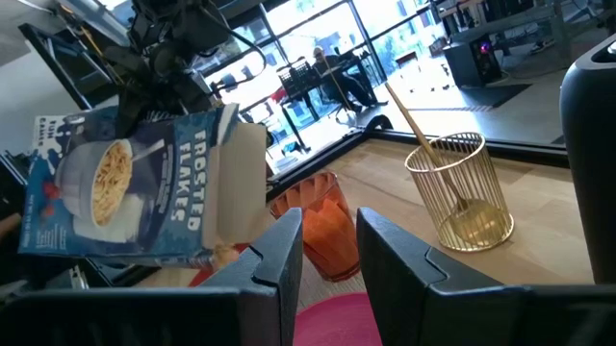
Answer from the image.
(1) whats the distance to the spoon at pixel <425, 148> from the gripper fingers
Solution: 10.7 inches in a straight line.
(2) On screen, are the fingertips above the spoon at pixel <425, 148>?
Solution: No.
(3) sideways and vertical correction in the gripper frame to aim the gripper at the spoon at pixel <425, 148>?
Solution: It's 5.0 inches to the right and 1.6 inches down.
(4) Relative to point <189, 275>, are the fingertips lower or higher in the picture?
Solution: The fingertips are higher in the picture.
